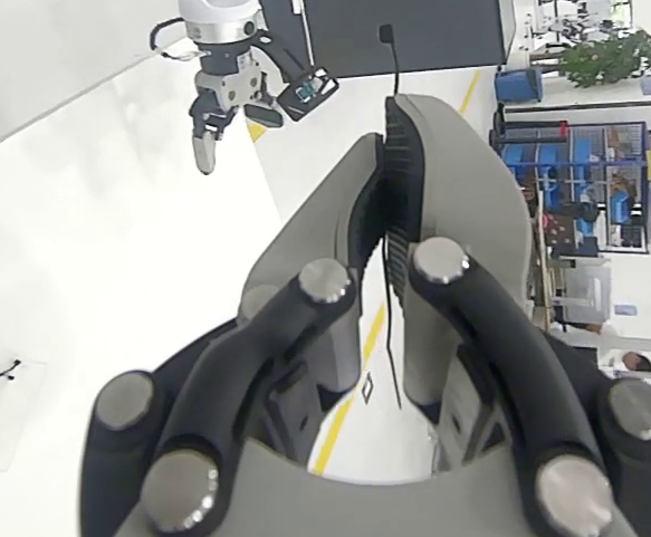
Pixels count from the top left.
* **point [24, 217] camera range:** 0.545 metres.
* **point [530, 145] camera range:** 5.253 metres.
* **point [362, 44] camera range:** 1.743 metres.
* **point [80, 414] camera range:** 0.646 metres.
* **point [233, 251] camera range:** 0.870 metres.
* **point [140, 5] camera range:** 1.477 metres.
